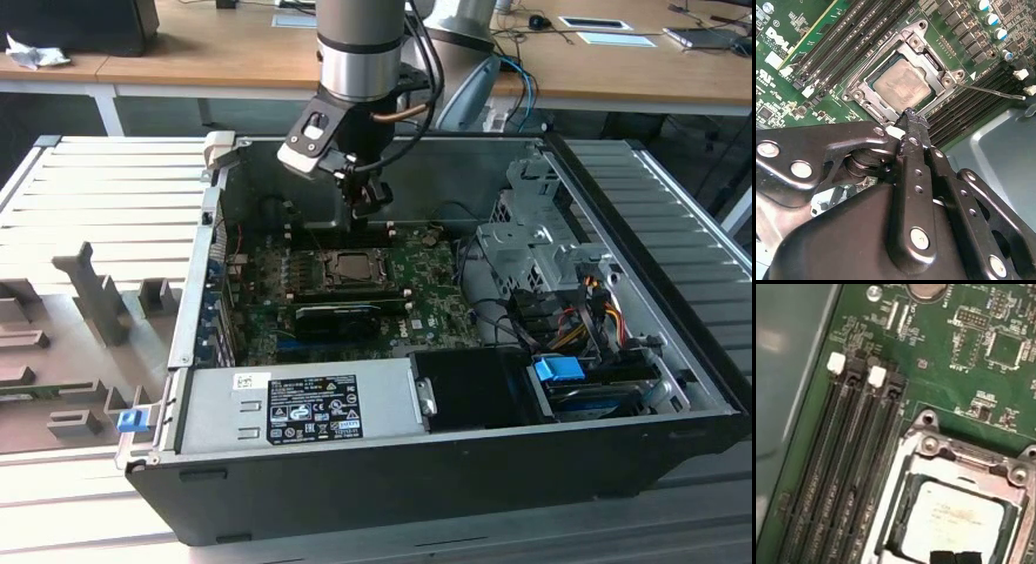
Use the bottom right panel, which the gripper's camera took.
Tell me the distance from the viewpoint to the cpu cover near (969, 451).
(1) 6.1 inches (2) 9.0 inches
(2)
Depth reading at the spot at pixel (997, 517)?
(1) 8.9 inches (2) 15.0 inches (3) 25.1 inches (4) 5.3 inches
(1)
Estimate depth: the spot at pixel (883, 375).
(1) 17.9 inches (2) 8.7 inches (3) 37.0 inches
(2)
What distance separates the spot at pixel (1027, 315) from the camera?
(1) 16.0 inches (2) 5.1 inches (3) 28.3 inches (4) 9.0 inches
(4)
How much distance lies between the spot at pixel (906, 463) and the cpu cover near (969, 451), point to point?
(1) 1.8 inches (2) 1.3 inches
(2)
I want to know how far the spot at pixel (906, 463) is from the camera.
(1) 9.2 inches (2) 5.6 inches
(1)
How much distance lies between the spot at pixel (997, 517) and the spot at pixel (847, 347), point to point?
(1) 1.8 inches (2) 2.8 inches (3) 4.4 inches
(3)
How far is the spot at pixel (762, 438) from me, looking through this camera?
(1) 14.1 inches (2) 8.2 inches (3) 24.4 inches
(2)
